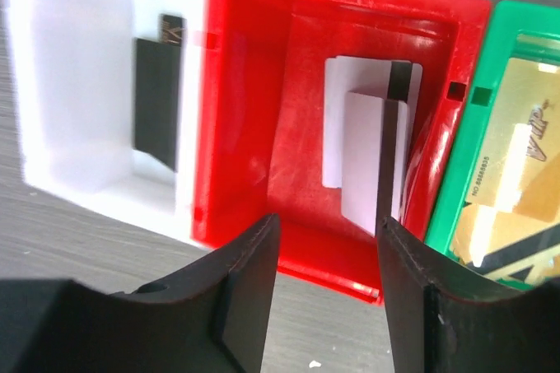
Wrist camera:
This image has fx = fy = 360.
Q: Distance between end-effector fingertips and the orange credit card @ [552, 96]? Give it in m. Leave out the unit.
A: 0.143
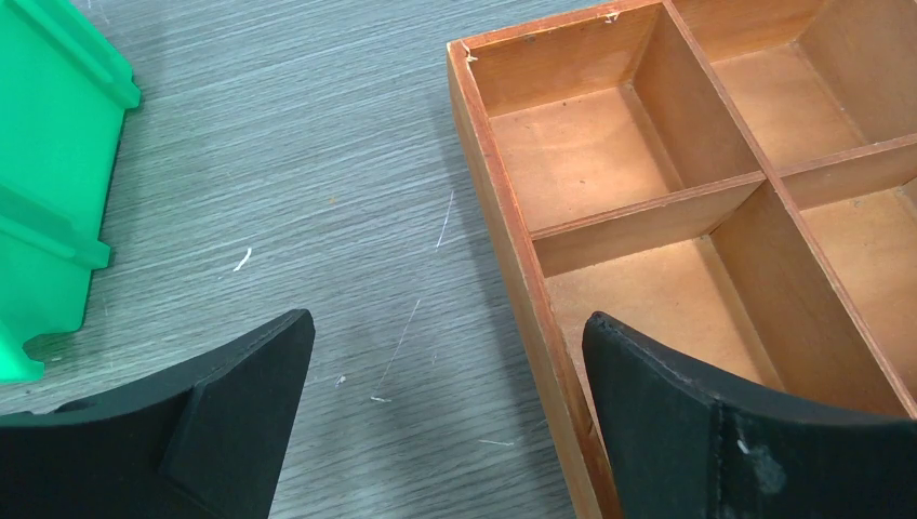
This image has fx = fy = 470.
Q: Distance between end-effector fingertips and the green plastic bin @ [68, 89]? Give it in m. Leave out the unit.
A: 0.194
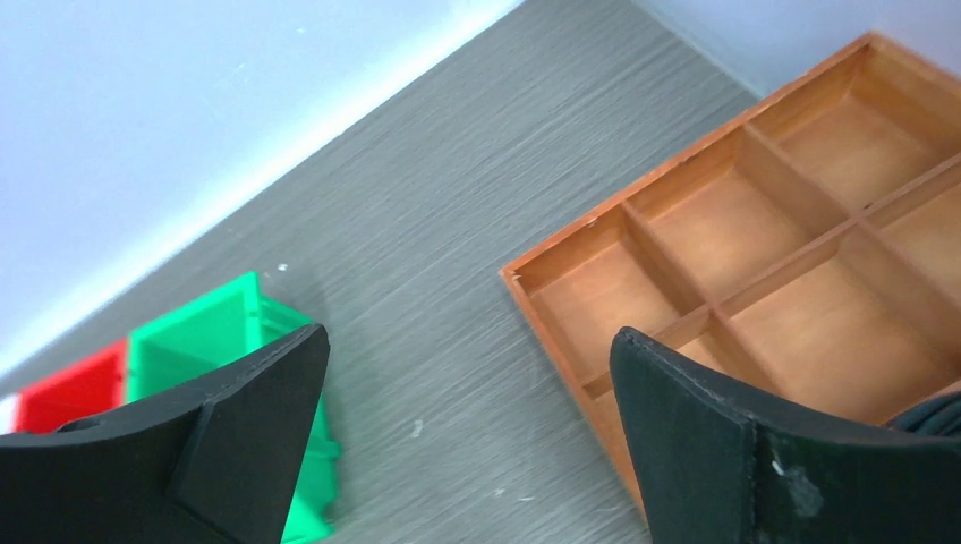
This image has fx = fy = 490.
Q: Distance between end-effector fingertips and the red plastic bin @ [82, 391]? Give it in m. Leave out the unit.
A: 0.417
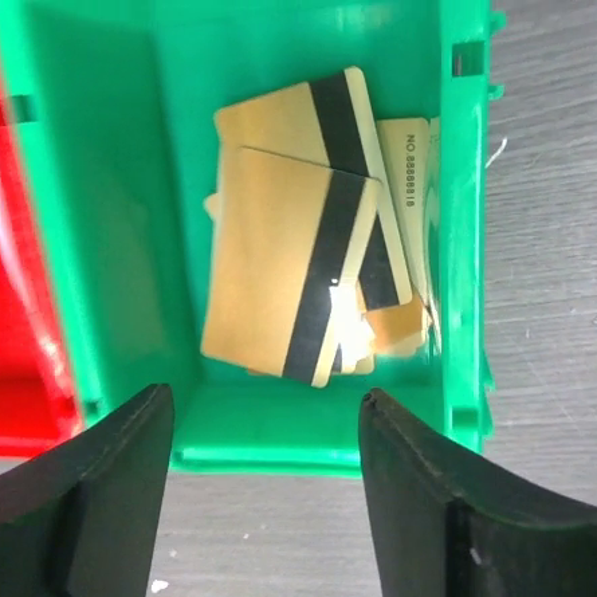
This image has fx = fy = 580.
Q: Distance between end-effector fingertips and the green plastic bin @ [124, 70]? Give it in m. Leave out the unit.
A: 0.120
